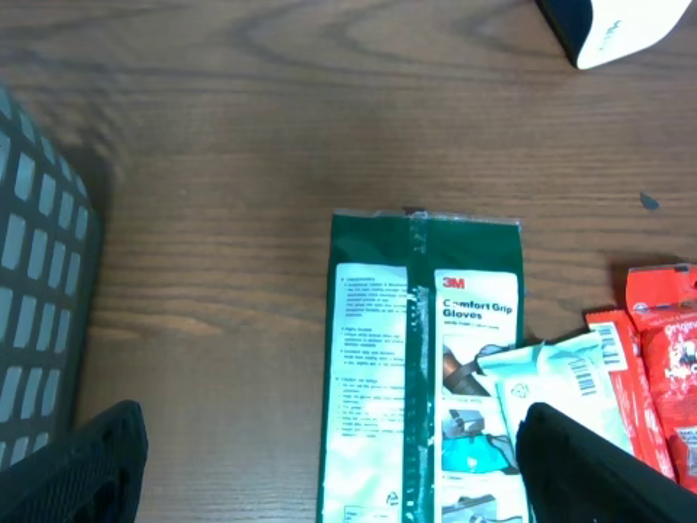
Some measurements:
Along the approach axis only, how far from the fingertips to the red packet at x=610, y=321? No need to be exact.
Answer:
Approximately 20 cm
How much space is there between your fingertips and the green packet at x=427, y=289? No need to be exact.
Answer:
Approximately 24 cm
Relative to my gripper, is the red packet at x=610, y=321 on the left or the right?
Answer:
Right
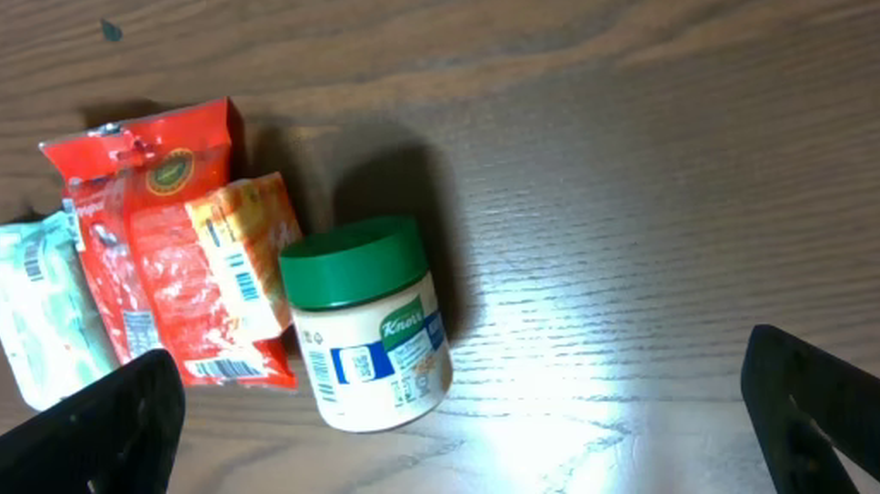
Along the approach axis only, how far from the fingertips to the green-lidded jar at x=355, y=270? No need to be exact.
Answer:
Approximately 12 cm
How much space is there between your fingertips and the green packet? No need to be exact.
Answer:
Approximately 35 cm
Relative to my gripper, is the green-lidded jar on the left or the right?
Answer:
Left
